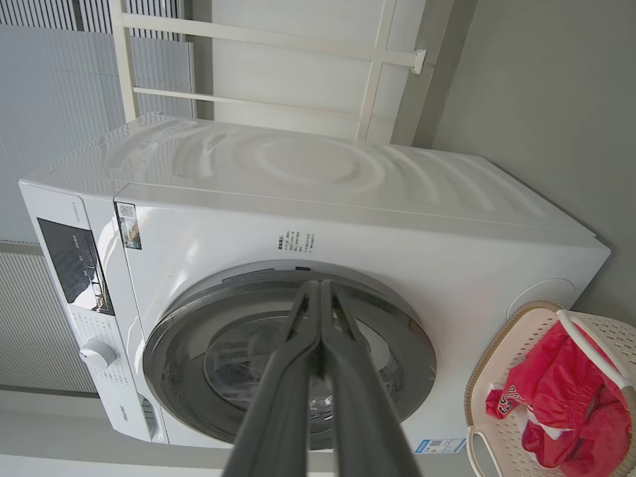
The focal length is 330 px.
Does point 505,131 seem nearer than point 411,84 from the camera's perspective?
Yes

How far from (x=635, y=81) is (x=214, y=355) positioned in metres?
0.761

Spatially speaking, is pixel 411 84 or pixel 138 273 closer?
pixel 138 273

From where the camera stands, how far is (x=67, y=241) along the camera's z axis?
1.413ft

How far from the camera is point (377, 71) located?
3.454 ft

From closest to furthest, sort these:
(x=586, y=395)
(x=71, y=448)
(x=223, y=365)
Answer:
(x=586, y=395) < (x=223, y=365) < (x=71, y=448)

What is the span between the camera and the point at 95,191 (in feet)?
1.311

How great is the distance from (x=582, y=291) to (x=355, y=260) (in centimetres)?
35.6

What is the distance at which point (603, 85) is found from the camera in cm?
49.4

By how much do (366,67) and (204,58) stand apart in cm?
55.7

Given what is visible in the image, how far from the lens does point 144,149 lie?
0.549 meters

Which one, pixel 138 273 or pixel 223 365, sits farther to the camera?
pixel 223 365

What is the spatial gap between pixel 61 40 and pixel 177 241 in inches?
44.07

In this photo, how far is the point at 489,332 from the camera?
531mm

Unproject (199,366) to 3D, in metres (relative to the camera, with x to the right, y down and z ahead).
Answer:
(-0.202, 0.216, 0.538)

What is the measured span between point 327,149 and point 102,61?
0.948 meters

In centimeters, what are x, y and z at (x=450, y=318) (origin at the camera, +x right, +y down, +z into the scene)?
(20.4, 12.5, 51.0)

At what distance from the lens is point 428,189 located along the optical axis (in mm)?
551

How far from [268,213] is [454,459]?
874 millimetres

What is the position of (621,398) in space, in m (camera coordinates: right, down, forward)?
(0.318, 0.167, 0.333)

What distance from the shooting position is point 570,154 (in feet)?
1.822

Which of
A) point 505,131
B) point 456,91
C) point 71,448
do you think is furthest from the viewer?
point 71,448

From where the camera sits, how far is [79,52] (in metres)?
1.032
